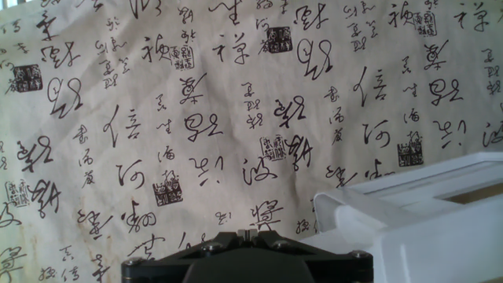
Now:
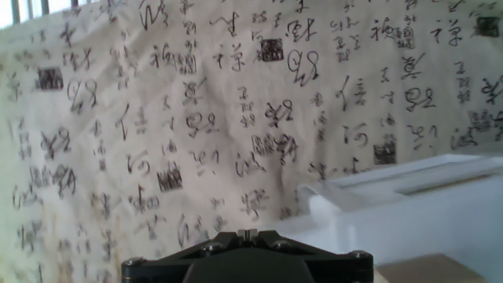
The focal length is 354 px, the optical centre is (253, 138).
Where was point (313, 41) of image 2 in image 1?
[325, 28]
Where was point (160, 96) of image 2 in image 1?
[154, 94]
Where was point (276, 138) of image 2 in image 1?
[287, 140]
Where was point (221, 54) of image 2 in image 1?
[222, 45]
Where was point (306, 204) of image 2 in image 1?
[324, 215]
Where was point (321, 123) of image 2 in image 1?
[337, 120]
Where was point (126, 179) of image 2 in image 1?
[117, 192]
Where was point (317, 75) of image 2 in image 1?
[330, 67]
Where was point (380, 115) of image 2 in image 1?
[403, 111]
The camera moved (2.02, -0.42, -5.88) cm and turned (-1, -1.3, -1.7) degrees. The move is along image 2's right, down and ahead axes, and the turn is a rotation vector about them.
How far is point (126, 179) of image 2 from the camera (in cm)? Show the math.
Match in image 1: (117, 192)
Lens distortion: small
With the camera's turn undone = (117, 192) rotated by (1, 1.3, 1.7) degrees = (125, 181)
Parallax in y = 181 - 179 = 2 px, too small to triangulate
Depth ≈ 48.2 cm
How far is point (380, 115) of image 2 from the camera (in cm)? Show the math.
Match in image 1: (403, 111)
Lens distortion: small
With the camera's turn undone = (403, 111) rotated by (1, 1.3, 1.7) degrees = (414, 109)
Parallax in x = 414 - 380 = 34 px
Pixels from centre = 414 - 253 = 161 px
Depth = (focal length × move right - pixels from centre × move ahead) / parallax = (354 × 2.02 - 161 × (-5.88)) / 34 = (715.08 - (-946.68)) / 34 = 1661.76 / 34 = 48.9 cm
